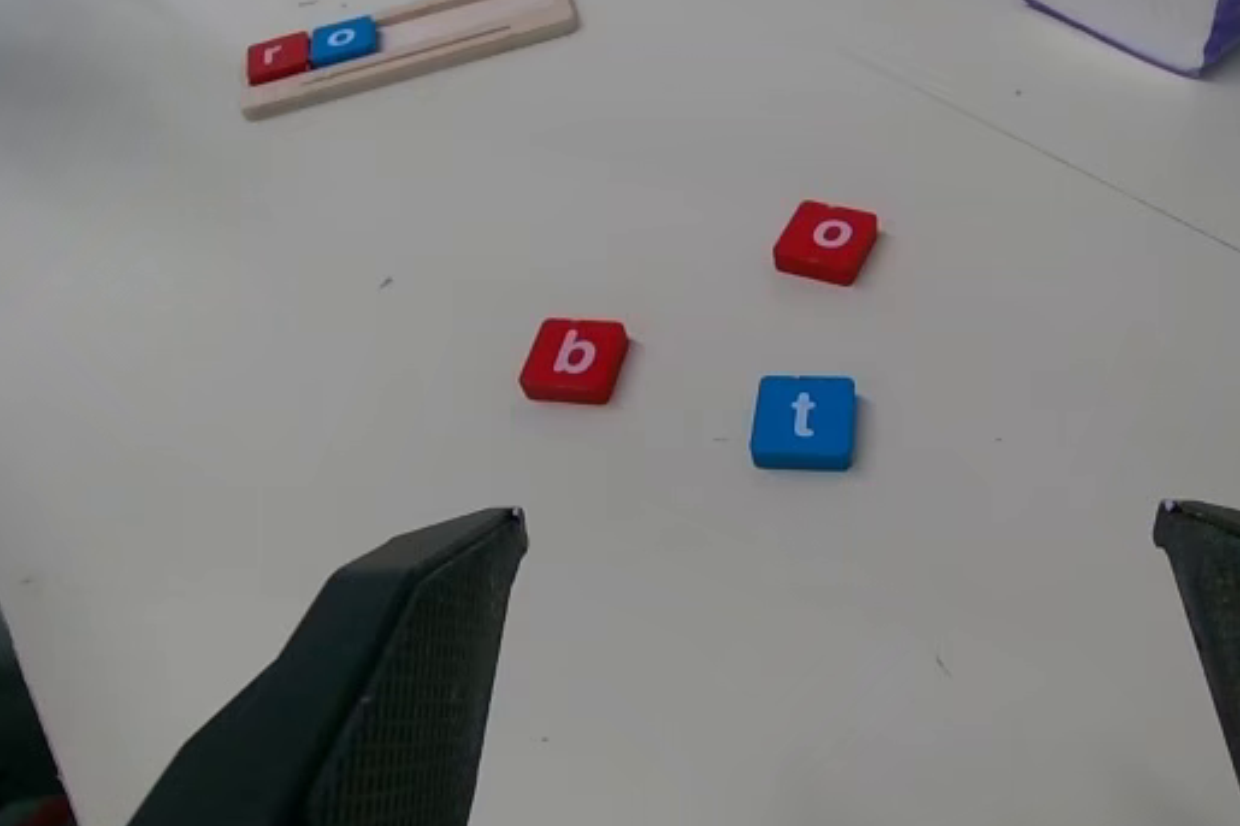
Q: How wide is the blue block at column 805, row 413 from the gripper's point of view (inches)?
A: 1.1
Q: Width across the red block at column 576, row 357, please. (Unit: inches)
A: 1.2
Q: What's the camera depth reading for the blue block at column 805, row 413 (inches)?
A: 11.0
Q: From the red block at column 576, row 357, how far is the blue block at column 805, row 413 (inches)?
A: 3.1
